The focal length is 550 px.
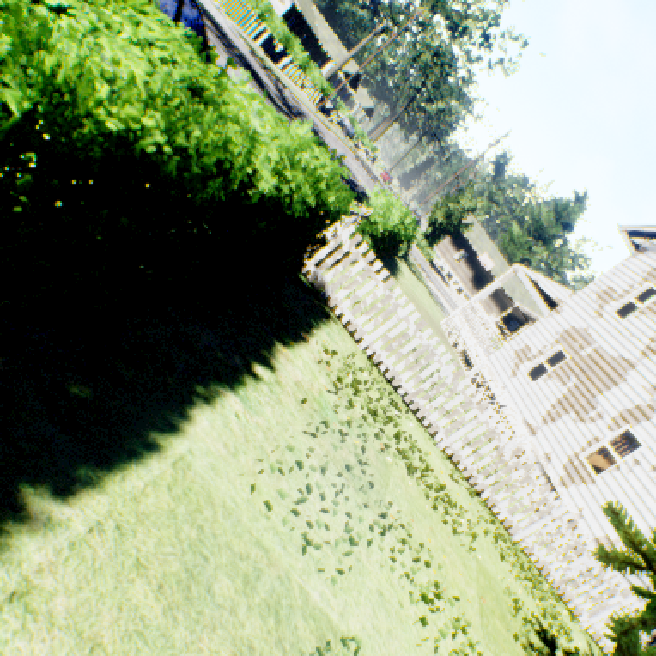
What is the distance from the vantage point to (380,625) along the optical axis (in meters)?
4.60

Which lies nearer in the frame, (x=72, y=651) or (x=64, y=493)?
(x=72, y=651)

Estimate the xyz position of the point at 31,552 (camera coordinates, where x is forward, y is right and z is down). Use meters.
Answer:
(2.76, -1.42, 1.11)

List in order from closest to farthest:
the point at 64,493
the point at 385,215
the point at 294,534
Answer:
the point at 64,493, the point at 294,534, the point at 385,215

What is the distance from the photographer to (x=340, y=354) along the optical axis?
30.2 feet

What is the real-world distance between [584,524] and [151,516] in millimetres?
12374

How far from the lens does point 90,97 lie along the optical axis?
2371 mm

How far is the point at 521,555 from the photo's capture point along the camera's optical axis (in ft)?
33.3

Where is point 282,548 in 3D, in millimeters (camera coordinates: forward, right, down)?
(4300, -352, 1782)

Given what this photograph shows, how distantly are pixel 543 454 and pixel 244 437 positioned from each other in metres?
12.8

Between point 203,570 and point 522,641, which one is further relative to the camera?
point 522,641

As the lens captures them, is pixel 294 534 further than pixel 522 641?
No

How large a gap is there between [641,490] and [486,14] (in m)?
59.0

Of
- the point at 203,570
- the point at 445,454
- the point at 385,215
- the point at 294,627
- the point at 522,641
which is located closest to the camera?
the point at 203,570

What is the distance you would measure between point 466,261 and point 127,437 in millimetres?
61651

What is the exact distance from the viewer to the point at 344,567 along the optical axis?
4.81 metres

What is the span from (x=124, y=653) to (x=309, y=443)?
11.2 ft

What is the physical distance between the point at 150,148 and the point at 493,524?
9351 millimetres

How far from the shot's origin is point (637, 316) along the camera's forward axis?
54.8ft

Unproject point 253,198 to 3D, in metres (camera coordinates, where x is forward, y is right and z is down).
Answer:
(4.75, -0.57, -1.02)

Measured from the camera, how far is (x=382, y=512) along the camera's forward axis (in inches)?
241

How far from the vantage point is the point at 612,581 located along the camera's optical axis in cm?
1000

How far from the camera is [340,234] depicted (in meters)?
10.2
